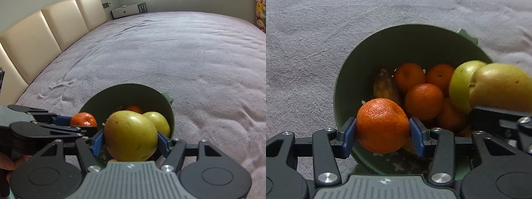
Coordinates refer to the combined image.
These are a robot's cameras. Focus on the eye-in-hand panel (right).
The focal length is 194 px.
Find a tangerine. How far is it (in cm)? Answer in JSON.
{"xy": [383, 125], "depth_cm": 12.8}
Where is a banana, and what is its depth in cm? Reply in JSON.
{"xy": [385, 86], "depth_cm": 23.2}
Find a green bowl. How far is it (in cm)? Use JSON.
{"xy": [405, 40], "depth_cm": 24.0}
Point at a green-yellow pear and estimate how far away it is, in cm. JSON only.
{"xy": [461, 84], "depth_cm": 18.6}
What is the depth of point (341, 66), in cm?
19.4
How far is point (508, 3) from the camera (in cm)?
38.2
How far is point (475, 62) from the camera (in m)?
0.193
